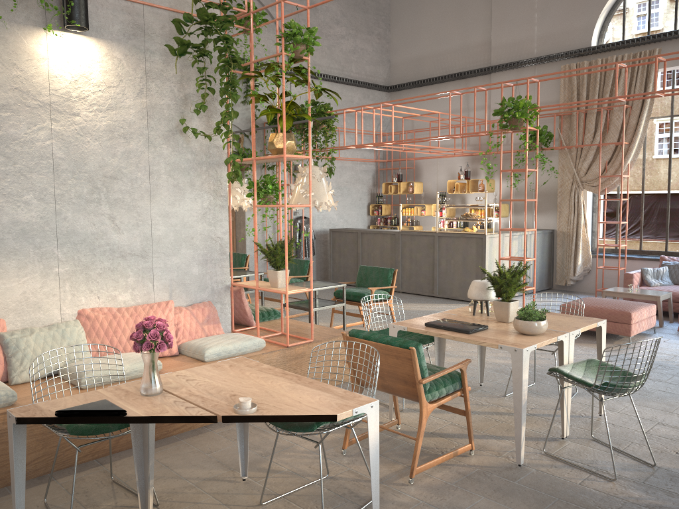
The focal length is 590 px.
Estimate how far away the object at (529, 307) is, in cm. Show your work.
Endpoints: (518, 309), (544, 309)
Actual size ≈ 23.4 cm
Size in pixels = 544 − 518 = 26 px
Distance from the camera = focal length × actual size ÷ size in pixels = 590 × 23.4 ÷ 26 = 531.0 cm
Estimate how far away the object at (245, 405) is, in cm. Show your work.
Endpoints: (233, 406), (257, 406)
Actual size ≈ 11.4 cm
Size in pixels = 257 − 233 = 24 px
Distance from the camera = focal length × actual size ÷ size in pixels = 590 × 11.4 ÷ 24 = 280.2 cm
